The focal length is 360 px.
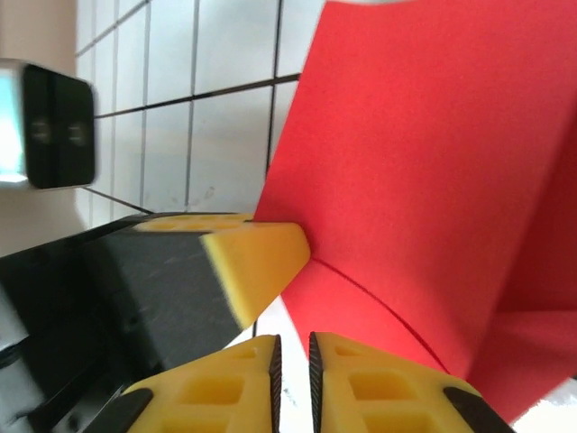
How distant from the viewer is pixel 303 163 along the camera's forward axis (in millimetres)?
135

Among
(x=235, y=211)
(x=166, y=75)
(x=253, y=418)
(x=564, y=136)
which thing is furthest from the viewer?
(x=166, y=75)

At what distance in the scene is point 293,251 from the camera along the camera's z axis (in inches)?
5.21

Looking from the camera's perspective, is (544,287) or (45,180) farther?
(45,180)

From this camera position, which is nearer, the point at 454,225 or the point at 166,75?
the point at 454,225

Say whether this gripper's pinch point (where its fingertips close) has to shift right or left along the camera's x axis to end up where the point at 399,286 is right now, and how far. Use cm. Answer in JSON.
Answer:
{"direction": "right", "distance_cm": 3.6}

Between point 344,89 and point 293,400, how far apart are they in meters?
0.162

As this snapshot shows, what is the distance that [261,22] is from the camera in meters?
0.208

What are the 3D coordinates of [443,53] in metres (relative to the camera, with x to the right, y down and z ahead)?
(0.047, -0.051, 0.108)

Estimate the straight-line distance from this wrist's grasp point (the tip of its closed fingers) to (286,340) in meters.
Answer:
0.110

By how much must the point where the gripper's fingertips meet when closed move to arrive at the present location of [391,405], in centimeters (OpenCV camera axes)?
(1.5, -0.4, -3.6)

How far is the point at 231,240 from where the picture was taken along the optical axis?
11.8cm

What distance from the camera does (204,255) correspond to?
0.116m

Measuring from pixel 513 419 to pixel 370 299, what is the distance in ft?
0.175

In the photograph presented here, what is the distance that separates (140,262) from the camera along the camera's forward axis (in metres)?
0.120

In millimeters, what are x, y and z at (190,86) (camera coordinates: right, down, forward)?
(-76, -104, 275)

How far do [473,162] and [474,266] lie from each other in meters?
0.031

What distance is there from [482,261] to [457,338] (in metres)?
0.026

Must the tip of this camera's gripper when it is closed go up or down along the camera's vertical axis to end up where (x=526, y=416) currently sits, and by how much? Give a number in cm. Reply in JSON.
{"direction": "down", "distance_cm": 2.8}

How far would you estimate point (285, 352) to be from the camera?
0.199 meters

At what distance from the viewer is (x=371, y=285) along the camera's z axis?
0.128 metres

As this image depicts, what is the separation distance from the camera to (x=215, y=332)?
0.395 feet

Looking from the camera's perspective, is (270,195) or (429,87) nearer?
(429,87)

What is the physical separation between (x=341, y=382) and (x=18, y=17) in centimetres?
71.7

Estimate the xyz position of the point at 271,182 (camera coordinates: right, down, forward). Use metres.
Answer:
(-0.006, -0.015, 0.141)

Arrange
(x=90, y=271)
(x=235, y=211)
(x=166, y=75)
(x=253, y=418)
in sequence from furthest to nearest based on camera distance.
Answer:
(x=166, y=75) > (x=235, y=211) > (x=90, y=271) > (x=253, y=418)

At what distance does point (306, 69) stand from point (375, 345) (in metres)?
0.105
